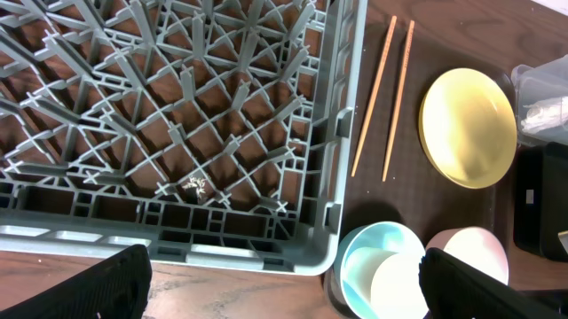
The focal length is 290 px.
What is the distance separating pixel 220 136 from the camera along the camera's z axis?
34.3cm

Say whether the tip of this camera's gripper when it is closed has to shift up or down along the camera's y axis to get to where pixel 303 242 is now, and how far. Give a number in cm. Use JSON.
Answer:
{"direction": "down", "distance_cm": 5.8}

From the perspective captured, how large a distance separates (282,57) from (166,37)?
0.459ft

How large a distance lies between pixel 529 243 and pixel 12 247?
62.6 cm

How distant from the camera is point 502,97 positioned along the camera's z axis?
45.5 cm

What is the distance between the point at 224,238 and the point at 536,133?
0.537 m

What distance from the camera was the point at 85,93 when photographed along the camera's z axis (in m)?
0.304

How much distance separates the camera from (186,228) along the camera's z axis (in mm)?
317

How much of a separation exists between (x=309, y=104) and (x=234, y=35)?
0.124 m

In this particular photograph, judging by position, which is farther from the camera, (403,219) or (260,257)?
(403,219)

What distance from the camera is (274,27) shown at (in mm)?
368

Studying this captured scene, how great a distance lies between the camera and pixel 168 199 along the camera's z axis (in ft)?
1.038

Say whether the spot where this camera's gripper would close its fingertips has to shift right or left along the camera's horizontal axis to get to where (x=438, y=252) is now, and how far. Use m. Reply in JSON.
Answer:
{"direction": "right", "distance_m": 0.047}

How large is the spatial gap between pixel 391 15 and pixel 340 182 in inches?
12.10

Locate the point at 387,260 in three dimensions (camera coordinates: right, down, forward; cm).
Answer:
(10.5, 10.5, 29.8)

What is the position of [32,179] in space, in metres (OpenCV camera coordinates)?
(-0.252, 0.019, 0.283)

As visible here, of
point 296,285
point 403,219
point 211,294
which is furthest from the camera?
point 403,219

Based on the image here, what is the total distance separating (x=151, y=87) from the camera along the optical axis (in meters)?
0.328

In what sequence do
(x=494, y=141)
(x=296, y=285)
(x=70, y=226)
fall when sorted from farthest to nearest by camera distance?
(x=494, y=141), (x=296, y=285), (x=70, y=226)

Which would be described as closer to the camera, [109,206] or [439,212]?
[109,206]

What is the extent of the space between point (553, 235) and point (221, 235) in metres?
0.487

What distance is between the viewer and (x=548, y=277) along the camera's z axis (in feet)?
1.582

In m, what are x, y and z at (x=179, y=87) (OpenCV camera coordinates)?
(-0.125, -0.085, 0.337)

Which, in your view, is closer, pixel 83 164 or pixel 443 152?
pixel 83 164

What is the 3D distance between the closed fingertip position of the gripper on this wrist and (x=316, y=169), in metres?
0.247

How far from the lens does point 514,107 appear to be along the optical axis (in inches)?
19.12

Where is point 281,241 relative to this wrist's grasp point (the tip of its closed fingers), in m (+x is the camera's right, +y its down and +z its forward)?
(-0.004, 0.062, 0.245)
